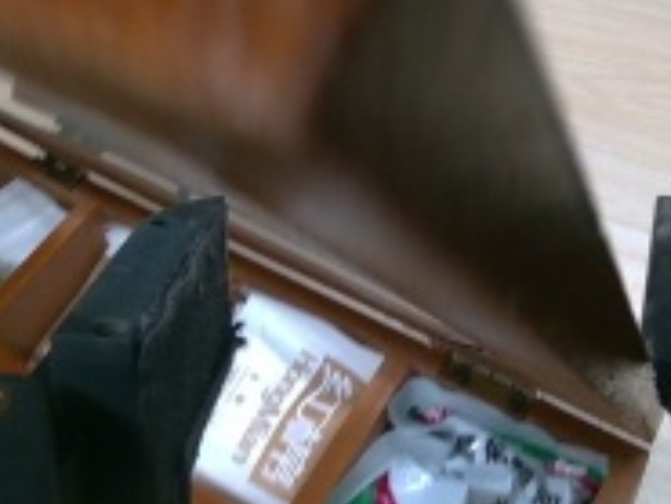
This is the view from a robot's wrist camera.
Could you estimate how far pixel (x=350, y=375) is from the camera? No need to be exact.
I'd estimate 23 centimeters.
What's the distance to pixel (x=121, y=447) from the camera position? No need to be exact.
The camera is 7 centimeters from pixel (x=121, y=447).
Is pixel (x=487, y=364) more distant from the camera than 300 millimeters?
No
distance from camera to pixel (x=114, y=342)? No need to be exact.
7 centimeters, roughly.
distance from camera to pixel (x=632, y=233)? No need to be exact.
It's about 28 centimeters away.
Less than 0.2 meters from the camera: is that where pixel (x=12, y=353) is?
No
